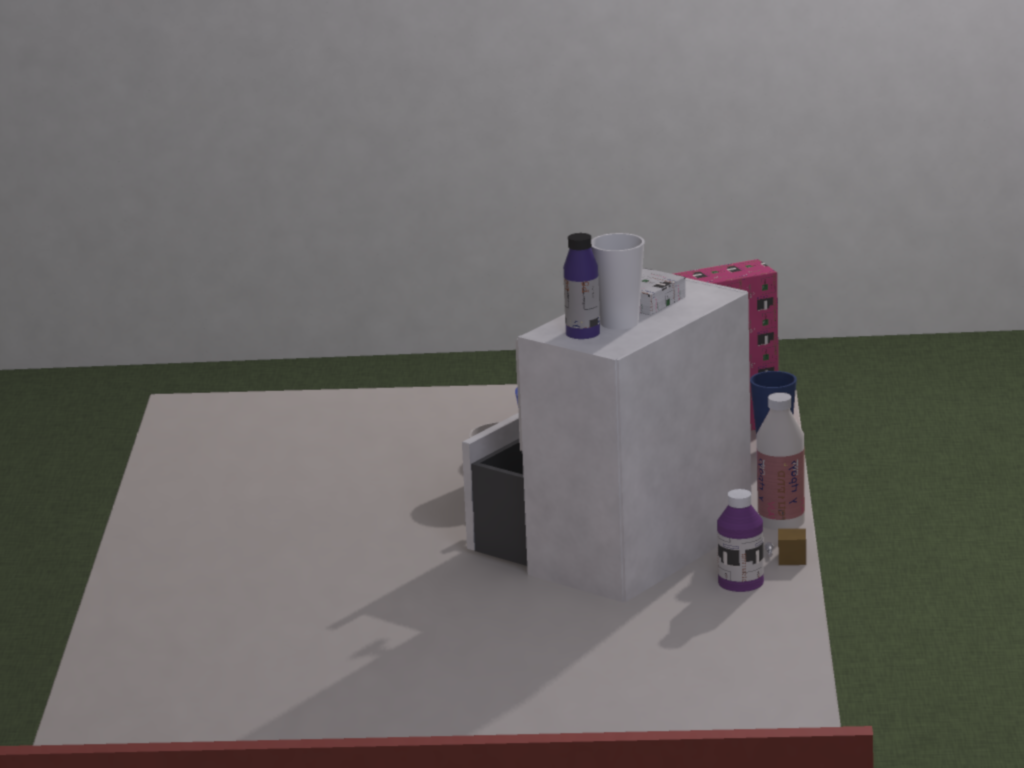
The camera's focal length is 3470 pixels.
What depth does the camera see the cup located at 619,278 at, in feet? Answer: 14.4 feet or so.
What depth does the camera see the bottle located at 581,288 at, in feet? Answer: 14.3 feet or so.
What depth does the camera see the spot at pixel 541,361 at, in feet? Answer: 14.4 feet or so.
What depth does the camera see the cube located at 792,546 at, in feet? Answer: 14.8 feet or so.
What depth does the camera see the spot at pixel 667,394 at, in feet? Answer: 14.5 feet or so.
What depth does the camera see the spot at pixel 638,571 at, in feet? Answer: 14.6 feet or so.
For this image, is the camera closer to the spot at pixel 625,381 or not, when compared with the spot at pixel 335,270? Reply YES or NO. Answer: YES
